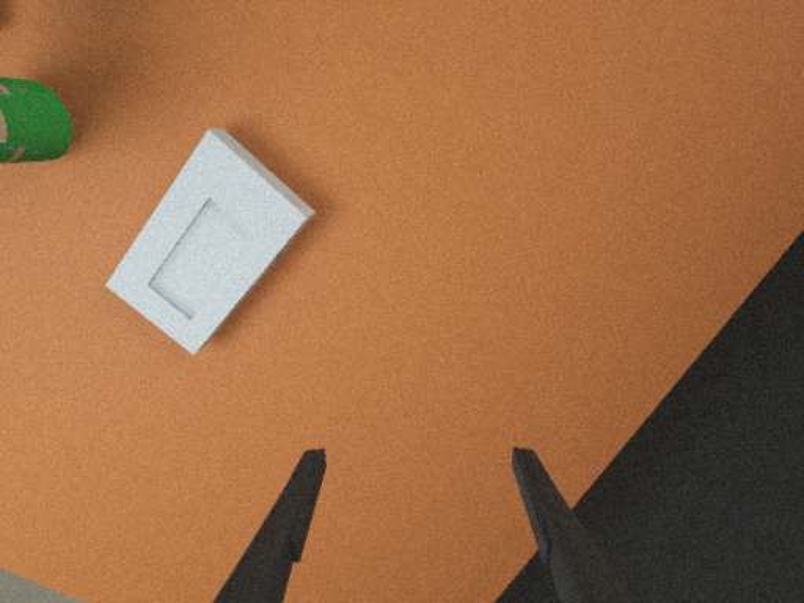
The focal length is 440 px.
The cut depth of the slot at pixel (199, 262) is 0.4cm.
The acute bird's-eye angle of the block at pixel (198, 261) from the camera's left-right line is 48°.
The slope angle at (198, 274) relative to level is 0°.
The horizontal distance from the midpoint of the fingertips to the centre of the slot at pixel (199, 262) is 17.3cm.
